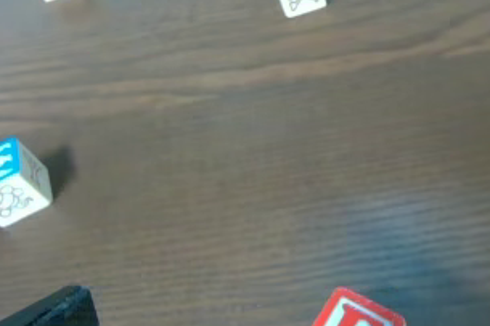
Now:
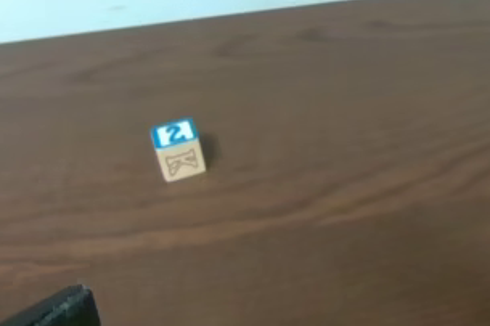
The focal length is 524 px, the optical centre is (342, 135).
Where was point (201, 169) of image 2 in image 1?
[322, 3]
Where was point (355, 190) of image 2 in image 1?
[488, 21]
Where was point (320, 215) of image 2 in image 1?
[450, 47]
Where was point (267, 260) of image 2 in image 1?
[396, 91]
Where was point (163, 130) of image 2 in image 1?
out of view
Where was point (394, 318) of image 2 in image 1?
out of view
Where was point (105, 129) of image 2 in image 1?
out of view
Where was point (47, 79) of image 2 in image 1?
out of view
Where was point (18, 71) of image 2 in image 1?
out of view
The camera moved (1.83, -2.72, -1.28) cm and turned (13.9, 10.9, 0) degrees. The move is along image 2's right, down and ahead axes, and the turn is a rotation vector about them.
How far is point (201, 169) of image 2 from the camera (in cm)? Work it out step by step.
In image 1: (322, 3)
Lens distortion: small
With the camera's turn undone = (322, 3) rotated by (-13.9, -10.9, 0) degrees = (222, 132)
Disparity in y = 132 − 169 = -37 px
Pixels from centre = 132 − 135 = -3 px
Depth = (focal length × move down − pixels from centre × move ahead) ÷ disparity = (524 × (-2.72) − (-3) × (-1.28)) ÷ (-37) = (-1425.28 − 3.84) ÷ (-37) = -1429.12 ÷ (-37) = 38.6 cm
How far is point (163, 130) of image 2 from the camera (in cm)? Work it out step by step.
In image 1: out of view, so can't triangulate
Estimated depth ≈ 36.8 cm
